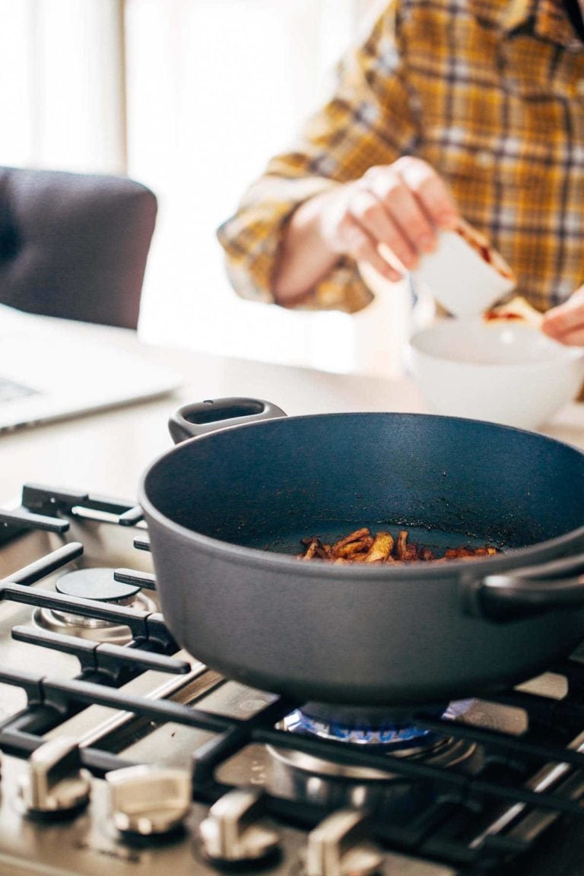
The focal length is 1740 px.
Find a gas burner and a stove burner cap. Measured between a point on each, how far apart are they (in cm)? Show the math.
Gas burner: pixel (378, 741), depth ≈ 85.7 cm
Stove burner cap: pixel (94, 585), depth ≈ 101.7 cm
Gap across the image ≈ 17.0 cm
Depth gap = 101.7 - 85.7 = 16.0 cm
Distance = √(gap across the image² + depth gap²) = √(17.0² + 16.0²) = 23.3 cm
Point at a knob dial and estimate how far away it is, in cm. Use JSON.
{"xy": [149, 799], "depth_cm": 78.2}
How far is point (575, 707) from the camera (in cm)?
87.2
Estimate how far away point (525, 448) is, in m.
0.944
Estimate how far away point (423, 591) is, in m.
0.774
